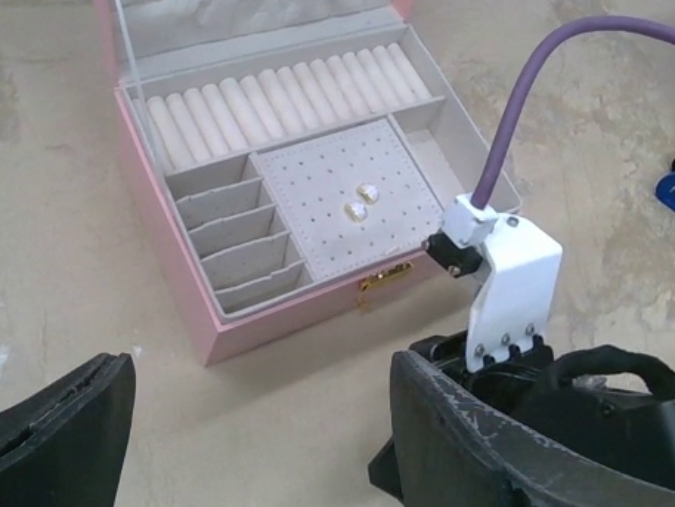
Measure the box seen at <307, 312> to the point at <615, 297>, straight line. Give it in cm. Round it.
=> 28 centimetres
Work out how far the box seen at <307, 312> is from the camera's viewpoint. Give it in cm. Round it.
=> 40 centimetres
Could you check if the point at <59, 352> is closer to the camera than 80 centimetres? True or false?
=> true
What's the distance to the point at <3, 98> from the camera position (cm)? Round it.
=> 45 centimetres
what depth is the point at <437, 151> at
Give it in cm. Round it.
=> 49 centimetres
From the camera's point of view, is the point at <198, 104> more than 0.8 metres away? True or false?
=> false
